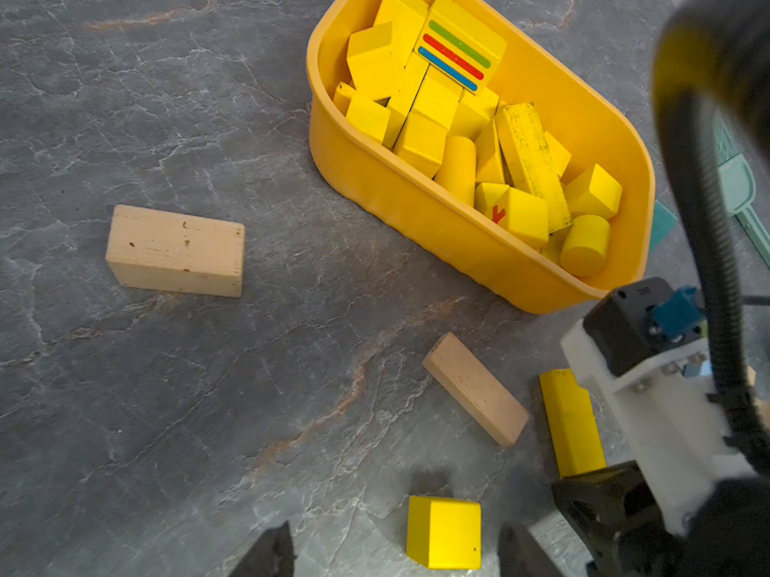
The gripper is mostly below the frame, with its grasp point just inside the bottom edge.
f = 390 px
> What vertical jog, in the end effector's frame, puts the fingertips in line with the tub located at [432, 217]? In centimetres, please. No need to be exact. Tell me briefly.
Move the gripper 4 cm up.
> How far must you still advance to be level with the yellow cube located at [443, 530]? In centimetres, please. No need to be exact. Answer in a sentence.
The gripper's remaining advance to be level with the yellow cube located at [443, 530] is 7 cm.
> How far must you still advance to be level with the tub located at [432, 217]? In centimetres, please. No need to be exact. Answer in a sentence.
The gripper's remaining advance to be level with the tub located at [432, 217] is 17 cm.
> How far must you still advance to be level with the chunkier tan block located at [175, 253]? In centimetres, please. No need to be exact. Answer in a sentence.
The gripper's remaining advance to be level with the chunkier tan block located at [175, 253] is 12 cm.
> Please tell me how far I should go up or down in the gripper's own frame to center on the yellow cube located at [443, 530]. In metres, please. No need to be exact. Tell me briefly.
Move 0.09 m down.
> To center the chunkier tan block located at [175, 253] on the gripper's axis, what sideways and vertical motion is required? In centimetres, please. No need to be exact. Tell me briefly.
Go 10 cm to the left and 3 cm up.
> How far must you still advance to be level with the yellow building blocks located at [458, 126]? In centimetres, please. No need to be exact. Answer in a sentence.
The gripper's remaining advance to be level with the yellow building blocks located at [458, 126] is 27 cm.
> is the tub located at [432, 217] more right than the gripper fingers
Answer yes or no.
yes
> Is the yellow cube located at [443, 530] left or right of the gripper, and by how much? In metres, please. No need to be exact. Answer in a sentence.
Relative to the jaws, the side-to-side position of the yellow cube located at [443, 530] is 0.03 m to the right.
